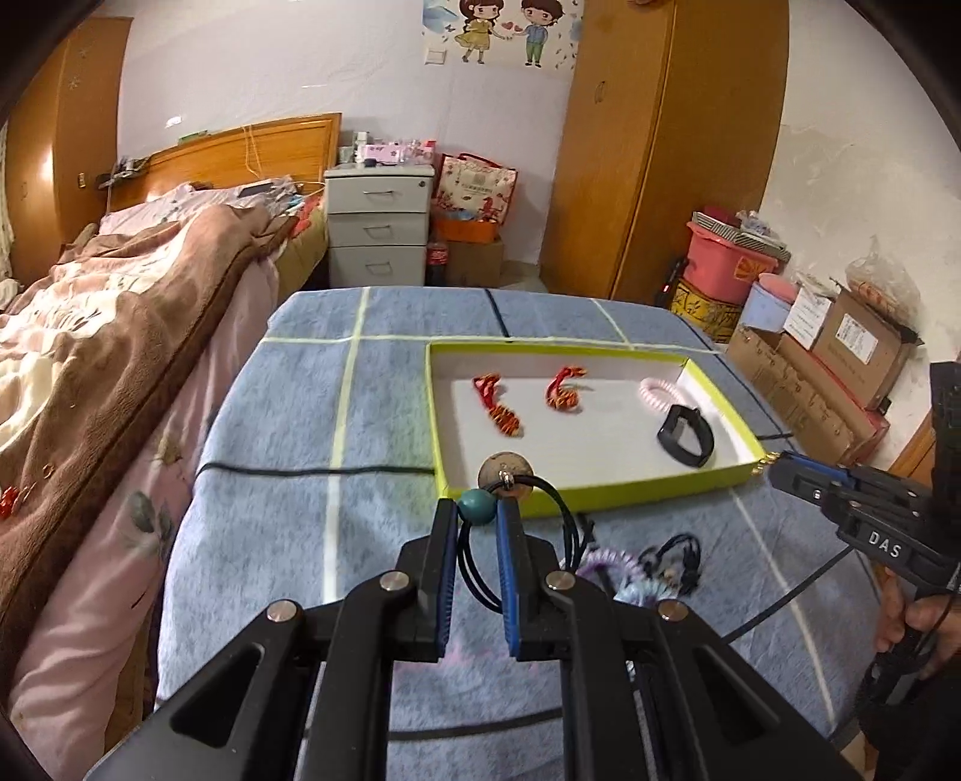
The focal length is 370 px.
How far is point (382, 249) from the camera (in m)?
1.27
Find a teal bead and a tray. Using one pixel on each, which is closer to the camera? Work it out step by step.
Teal bead: pixel (478, 505), depth ≈ 11.6 cm
Tray: pixel (602, 454), depth ≈ 27.0 cm
Depths: 11.6 < 27.0
Answer: teal bead
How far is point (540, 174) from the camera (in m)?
1.53
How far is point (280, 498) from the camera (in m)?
0.20
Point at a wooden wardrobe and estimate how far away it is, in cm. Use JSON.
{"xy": [676, 128], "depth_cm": 73.6}
